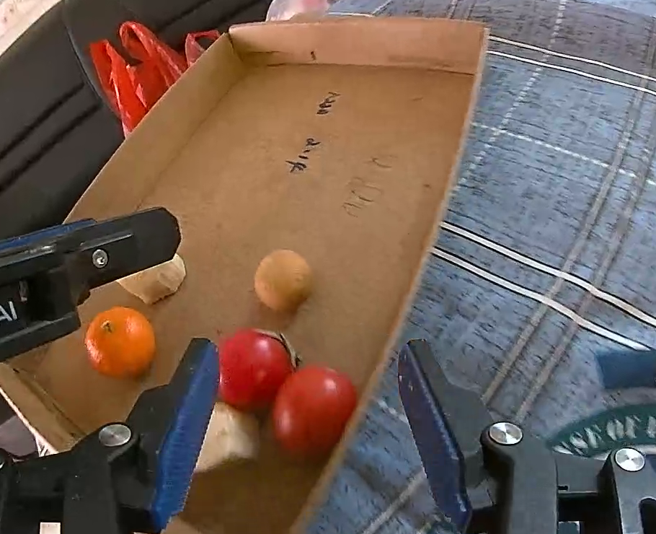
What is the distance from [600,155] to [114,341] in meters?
0.254

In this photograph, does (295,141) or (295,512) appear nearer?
(295,512)

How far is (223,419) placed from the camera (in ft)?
0.513

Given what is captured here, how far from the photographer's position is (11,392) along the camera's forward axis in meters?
0.180

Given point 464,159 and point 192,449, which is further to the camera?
point 464,159

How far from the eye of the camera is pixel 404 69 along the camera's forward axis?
0.880ft

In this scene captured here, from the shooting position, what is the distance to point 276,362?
0.165 m

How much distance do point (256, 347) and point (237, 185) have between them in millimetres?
122

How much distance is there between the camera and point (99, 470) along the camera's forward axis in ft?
0.207

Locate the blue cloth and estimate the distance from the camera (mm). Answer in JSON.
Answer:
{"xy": [618, 114], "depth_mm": 197}

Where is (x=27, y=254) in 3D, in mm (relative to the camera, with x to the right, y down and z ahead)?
(-57, -1, 70)

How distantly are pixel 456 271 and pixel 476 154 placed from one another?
0.071m

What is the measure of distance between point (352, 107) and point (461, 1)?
0.445ft

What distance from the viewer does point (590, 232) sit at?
0.174 m

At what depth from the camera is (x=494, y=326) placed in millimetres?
170

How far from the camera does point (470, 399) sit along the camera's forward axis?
0.091 m

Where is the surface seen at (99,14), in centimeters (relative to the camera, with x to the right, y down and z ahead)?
(-55.2, -60.5, 84.1)

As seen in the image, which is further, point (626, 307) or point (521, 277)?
point (521, 277)
